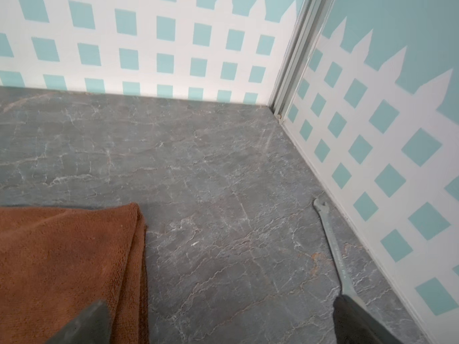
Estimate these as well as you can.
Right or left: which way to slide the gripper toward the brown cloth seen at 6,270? left
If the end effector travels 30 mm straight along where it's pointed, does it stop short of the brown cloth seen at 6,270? yes
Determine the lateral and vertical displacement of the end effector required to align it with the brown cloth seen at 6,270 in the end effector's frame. 142 mm left, 22 mm down
